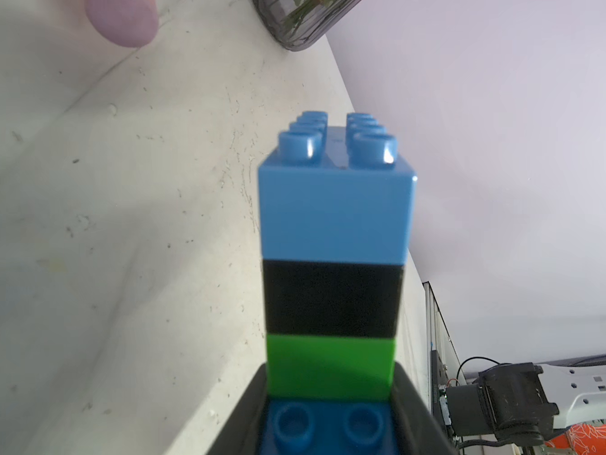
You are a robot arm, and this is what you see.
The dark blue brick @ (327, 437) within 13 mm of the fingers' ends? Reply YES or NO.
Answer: NO.
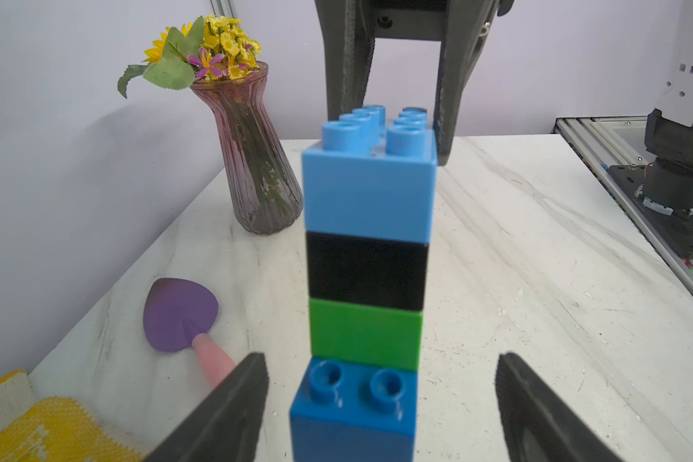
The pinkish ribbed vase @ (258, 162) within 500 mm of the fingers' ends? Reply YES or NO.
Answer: YES.
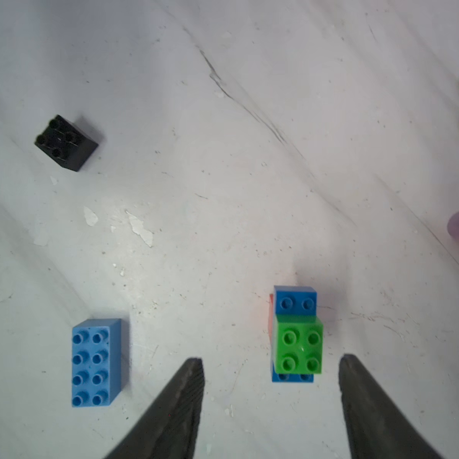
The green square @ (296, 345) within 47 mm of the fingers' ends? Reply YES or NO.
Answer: NO.
